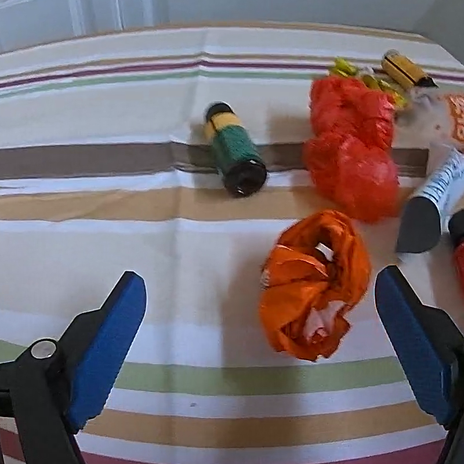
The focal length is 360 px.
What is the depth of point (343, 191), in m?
0.173
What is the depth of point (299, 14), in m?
0.666
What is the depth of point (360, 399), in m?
0.114
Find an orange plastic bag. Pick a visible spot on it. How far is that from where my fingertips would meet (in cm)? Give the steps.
Where the fingertips would meet: pixel (259, 276), depth: about 13.1 cm
Orange plastic bag: pixel (307, 295), depth: about 11.8 cm
Forward = object depth - fingertip depth = 11.8 - 13.1 = -1.3 cm
Right of the fingertips: about 1.7 cm
Down from the fingertips: about 0.4 cm
Straight-line distance = sqrt(forward^2 + right^2 + down^2) = sqrt((-1.3)^2 + 1.7^2 + 0.4^2) = 2.2 cm
